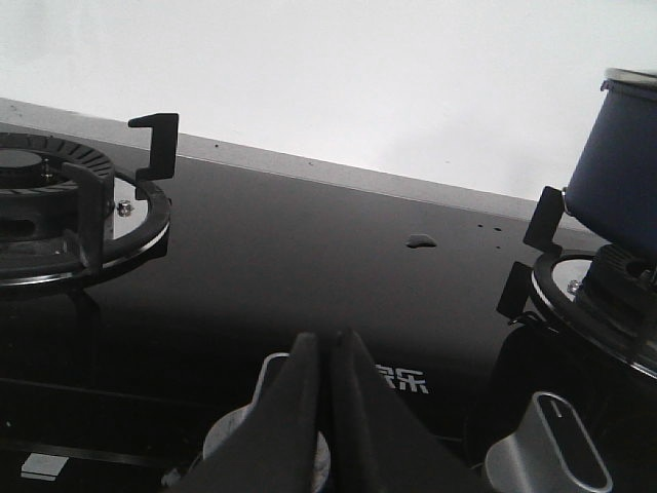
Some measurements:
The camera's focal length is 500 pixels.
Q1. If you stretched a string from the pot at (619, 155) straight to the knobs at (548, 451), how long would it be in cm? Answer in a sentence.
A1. From the pot at (619, 155) to the knobs at (548, 451) it is 21.3cm.

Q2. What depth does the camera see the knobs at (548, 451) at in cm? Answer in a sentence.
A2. The scene depth at the knobs at (548, 451) is 16.0cm.

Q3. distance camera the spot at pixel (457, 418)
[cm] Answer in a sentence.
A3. From the look of it, the spot at pixel (457, 418) is 22.6cm from the camera.

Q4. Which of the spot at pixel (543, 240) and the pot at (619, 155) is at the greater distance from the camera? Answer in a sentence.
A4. Seen from the camera, of the spot at pixel (543, 240) and the pot at (619, 155) the further one is the spot at pixel (543, 240).

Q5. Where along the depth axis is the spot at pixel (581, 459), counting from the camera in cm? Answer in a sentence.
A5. In camera coordinates, the spot at pixel (581, 459) has a depth of 15.5cm.

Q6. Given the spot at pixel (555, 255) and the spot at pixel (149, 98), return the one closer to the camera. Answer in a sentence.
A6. In the comparison between the spot at pixel (555, 255) and the spot at pixel (149, 98), the closer to the camera is the spot at pixel (555, 255).

